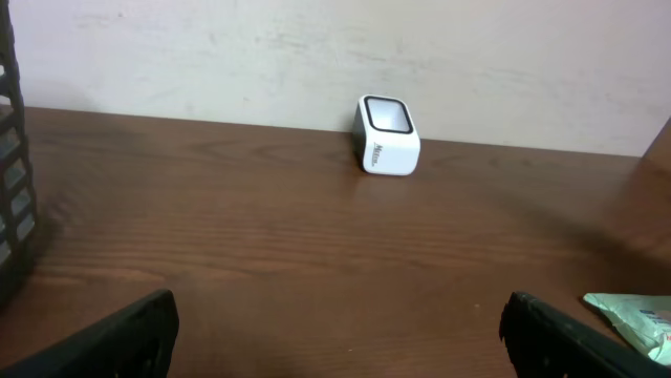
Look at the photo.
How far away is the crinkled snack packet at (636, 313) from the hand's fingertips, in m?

Roughly 0.385 metres.

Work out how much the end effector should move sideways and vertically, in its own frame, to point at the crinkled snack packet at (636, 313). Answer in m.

Right by 0.292 metres, down by 0.181 metres.

